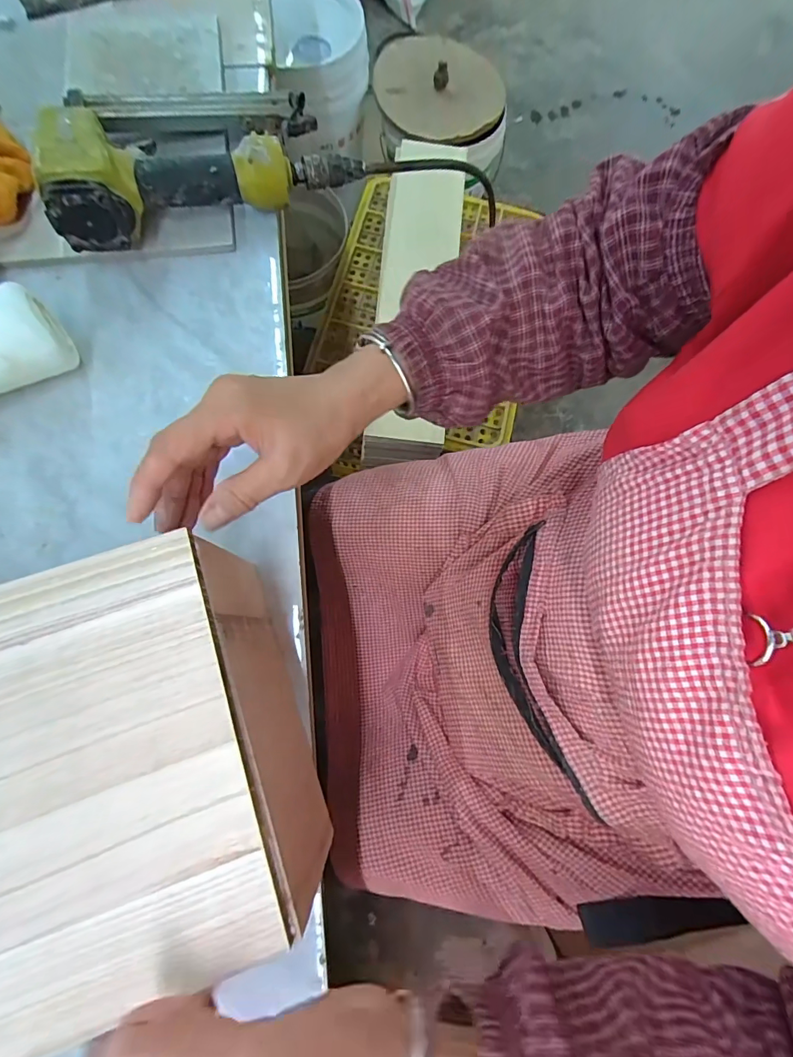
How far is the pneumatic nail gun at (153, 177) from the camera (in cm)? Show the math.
Edge pixels: (35, 128), (367, 175)
Actual size ≈ 30.0 cm
Apparent size = sqrt((367 - 35)^2 + (175 - 128)^2) = 335 px
Focal length ≈ 430 px
Depth = focal length * actual size / apparent size = 430 * 30.0 / 335 = 38.5 cm
